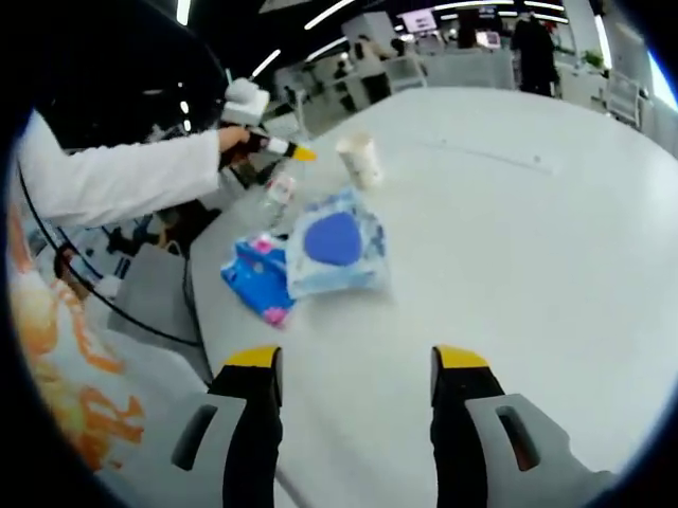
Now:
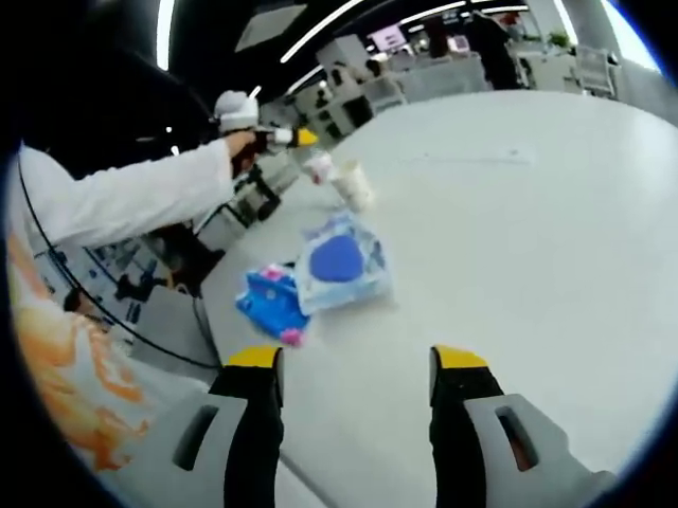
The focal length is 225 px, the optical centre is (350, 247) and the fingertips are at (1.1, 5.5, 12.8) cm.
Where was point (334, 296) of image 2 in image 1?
[325, 281]
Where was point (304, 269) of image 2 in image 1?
[297, 244]
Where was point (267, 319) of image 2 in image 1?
[251, 294]
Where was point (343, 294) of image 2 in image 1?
[336, 280]
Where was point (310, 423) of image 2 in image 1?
[297, 416]
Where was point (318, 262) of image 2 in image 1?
[313, 240]
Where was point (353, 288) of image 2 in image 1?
[347, 275]
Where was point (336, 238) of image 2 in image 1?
[336, 215]
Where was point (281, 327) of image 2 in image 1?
[265, 305]
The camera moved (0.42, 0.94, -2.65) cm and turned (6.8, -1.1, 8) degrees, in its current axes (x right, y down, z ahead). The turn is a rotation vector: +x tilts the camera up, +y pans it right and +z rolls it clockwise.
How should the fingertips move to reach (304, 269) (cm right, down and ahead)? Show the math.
In image 1: (297, 244)
Lens distortion: too large to triangulate
Depth ≈ 32.6 cm
Right of the camera = (x - centre x) × depth / focal length = (304 - 350) × 32.6 / 225 = -6.7 cm
Down from the camera = (y - centre y) × depth / focal length = (269 - 247) × 32.6 / 225 = 3.2 cm
From the fingertips = (right, down, depth) - fingertips = (-6.7, 3.2, 32.6) - (1.1, 5.5, 12.8) = (-7.8, -2.3, 19.8) cm
If I closed now, would that point be between the fingertips? no
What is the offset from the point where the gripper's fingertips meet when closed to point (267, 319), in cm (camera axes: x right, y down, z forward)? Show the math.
In image 1: (251, 294)
Lens distortion: too large to triangulate
Depth ≈ 29.1 cm
Right of the camera ≈ -11.7 cm
Down from the camera ≈ 10.1 cm
From the fingertips = (right, down, depth) - fingertips = (-11.7, 10.1, 29.1) - (1.1, 5.5, 12.8) = (-12.8, 4.6, 16.3) cm
If I closed now, would that point be between the fingertips? no
